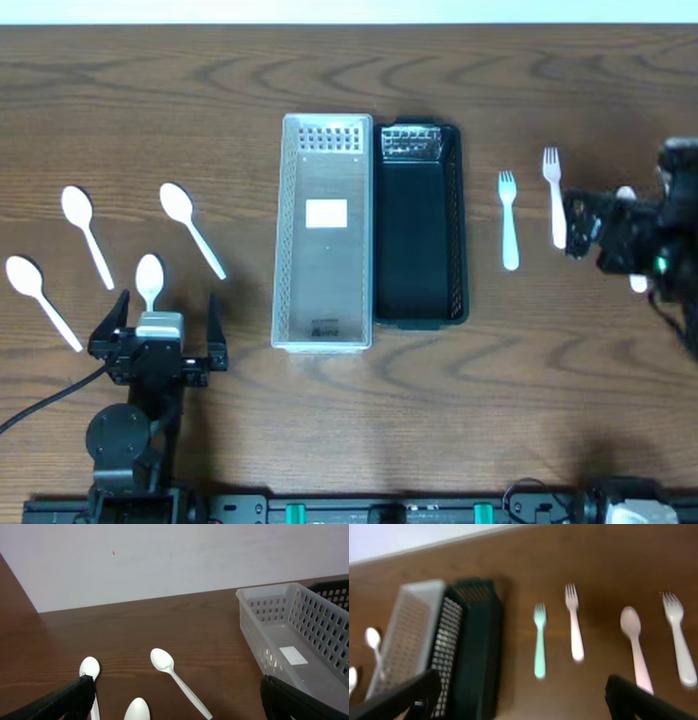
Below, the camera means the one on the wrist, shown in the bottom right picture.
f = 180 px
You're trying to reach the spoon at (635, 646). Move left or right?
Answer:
Right.
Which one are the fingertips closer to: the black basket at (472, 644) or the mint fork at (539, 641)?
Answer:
The mint fork.
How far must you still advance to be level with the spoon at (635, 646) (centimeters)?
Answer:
~19.9 centimetres.
